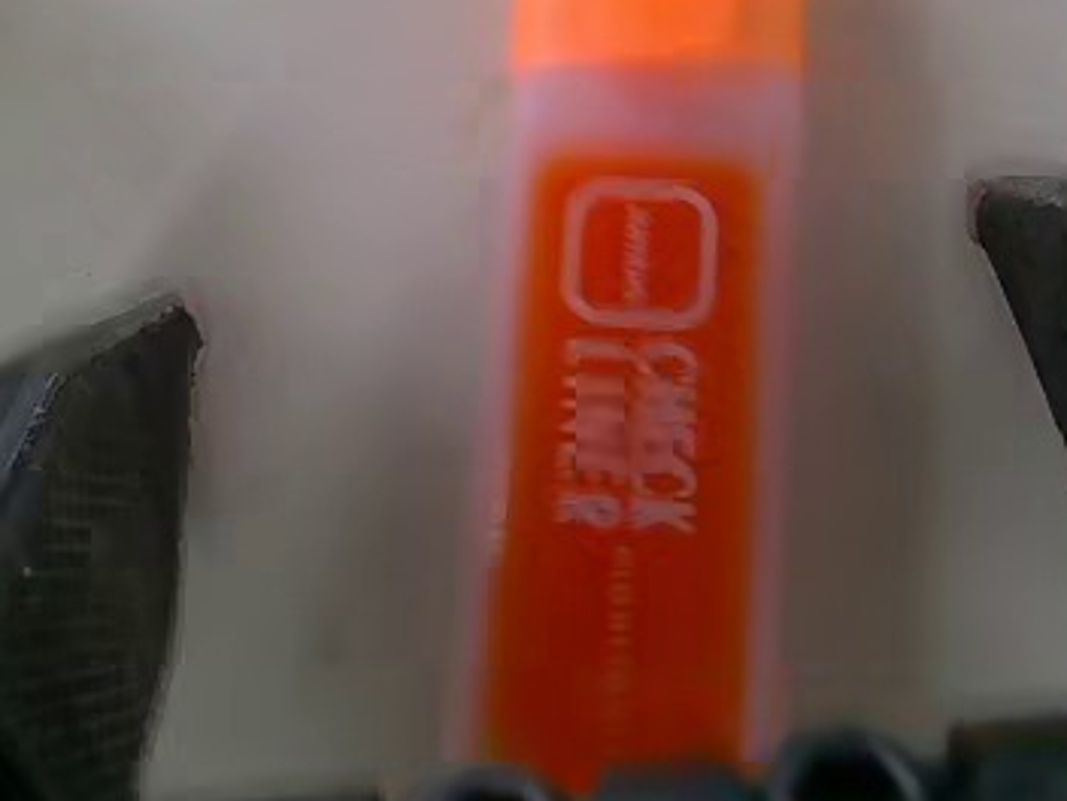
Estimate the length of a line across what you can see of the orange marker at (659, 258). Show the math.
Actual size ≈ 2.2 cm
Edge pixels: (512, 249), (790, 266)
Size in pixels = √((790 − 512)² + (266 − 249)²) = 279 px
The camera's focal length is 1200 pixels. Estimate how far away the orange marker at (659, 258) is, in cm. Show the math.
Depth = focal length × actual size ÷ size in pixels = 1200 × 2.2 ÷ 279 = 9.5 cm
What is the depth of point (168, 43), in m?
0.120
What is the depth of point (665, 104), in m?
0.097
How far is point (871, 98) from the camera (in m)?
0.111
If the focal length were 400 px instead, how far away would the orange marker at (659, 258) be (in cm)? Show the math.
Depth = focal length × actual size ÷ size in pixels = 400 × 2.2 ÷ 279 = 3.2 cm
